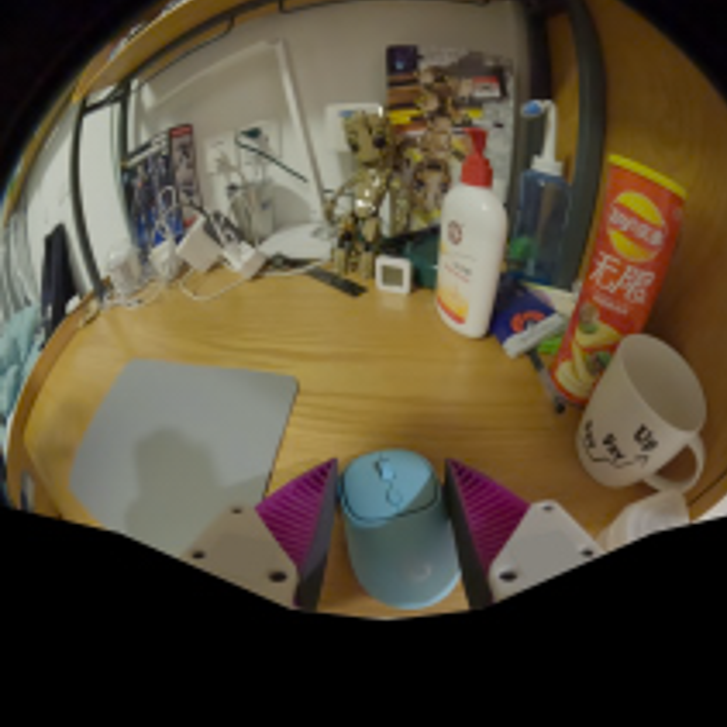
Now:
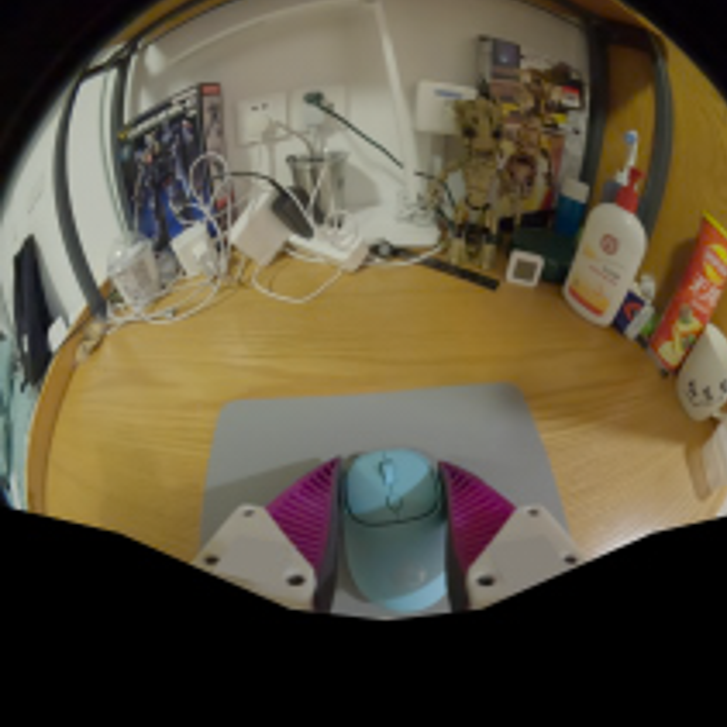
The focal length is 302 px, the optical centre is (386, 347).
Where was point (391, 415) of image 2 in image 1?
[195, 381]
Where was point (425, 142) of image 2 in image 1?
[346, 161]
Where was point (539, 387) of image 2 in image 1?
[321, 386]
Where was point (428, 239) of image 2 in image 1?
[323, 251]
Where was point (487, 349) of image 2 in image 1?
[298, 346]
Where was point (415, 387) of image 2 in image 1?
[222, 366]
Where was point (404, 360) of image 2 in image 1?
[230, 346]
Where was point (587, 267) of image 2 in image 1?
[443, 265]
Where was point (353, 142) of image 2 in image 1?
[286, 169]
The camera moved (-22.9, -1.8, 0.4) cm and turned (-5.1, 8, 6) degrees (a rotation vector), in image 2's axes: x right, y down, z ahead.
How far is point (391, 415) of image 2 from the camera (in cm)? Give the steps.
In image 1: (195, 381)
Lens distortion: too large to triangulate
Estimated depth ≈ 23.1 cm
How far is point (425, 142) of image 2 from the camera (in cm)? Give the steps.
In image 1: (346, 161)
Lens distortion: too large to triangulate
Estimated depth ≈ 40.0 cm
